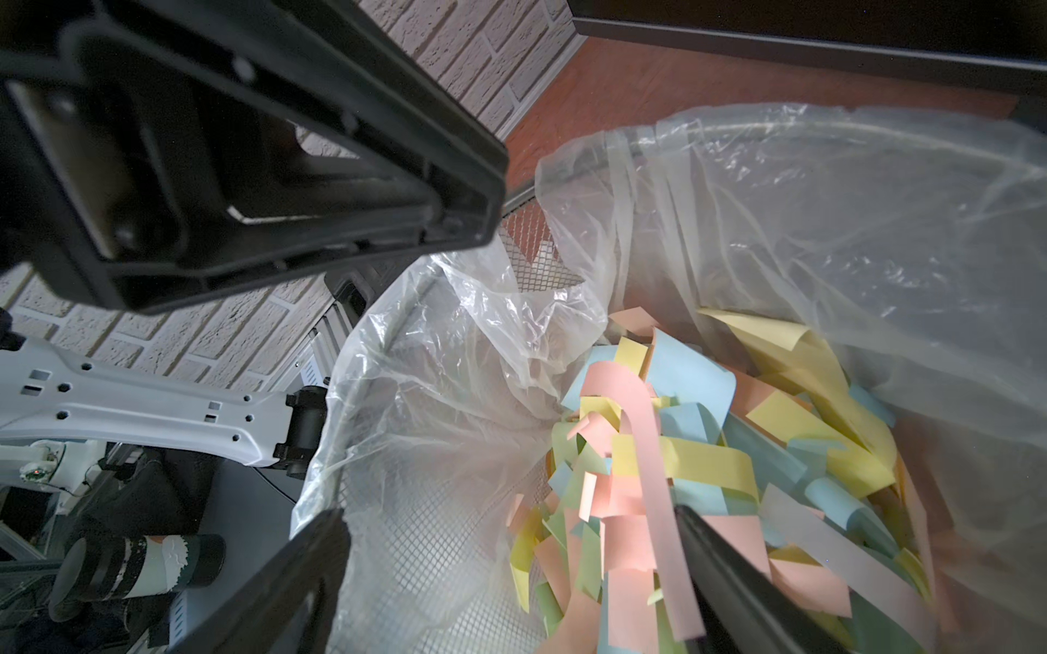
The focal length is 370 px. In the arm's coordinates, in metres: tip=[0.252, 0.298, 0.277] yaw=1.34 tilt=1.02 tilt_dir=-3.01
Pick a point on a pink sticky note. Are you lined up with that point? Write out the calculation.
Pink sticky note: pixel (630, 584)
Where the gripper would land if lowered straight down: (610, 525)
Offset right in the picture ≈ 0.007 m
Offset up in the picture ≈ -0.020 m
Picture right, in the arm's axes = (cos(yaw), sin(yaw)) = (cos(1.34), sin(1.34)) = (0.229, 0.973)
Picture up, in the arm's axes = (-sin(yaw), cos(yaw)) = (-0.973, 0.229)
Move = offset right × picture right + offset up × picture up = 0.007 × (0.229, 0.973) + (-0.020) × (-0.973, 0.229) = (0.021, 0.002) m
New position = tip + move = (0.252, 0.298) + (0.021, 0.002) = (0.273, 0.300) m
Distance to move = √(0.021² + 0.002²) = 0.021 m
Lined up (within 0.02 m)? 0.021 ≥ 0.02, so no
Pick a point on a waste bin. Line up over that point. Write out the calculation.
Waste bin: pixel (863, 223)
Where the gripper would land if lowered straight down: (610, 525)
Offset right in the picture ≈ 0.099 m
Offset up in the picture ≈ 0.073 m
Picture right, in the arm's axes = (cos(yaw), sin(yaw)) = (cos(1.34), sin(1.34)) = (0.229, 0.973)
Picture up, in the arm's axes = (-sin(yaw), cos(yaw)) = (-0.973, 0.229)
Move = offset right × picture right + offset up × picture up = 0.099 × (0.229, 0.973) + 0.073 × (-0.973, 0.229) = (-0.048, 0.113) m
New position = tip + move = (0.252, 0.298) + (-0.048, 0.113) = (0.204, 0.411) m
Distance to move = √((-0.048)² + 0.113²) = 0.123 m
Lined up before the move (within 0.02 m)? 0.123 ≥ 0.02, so no
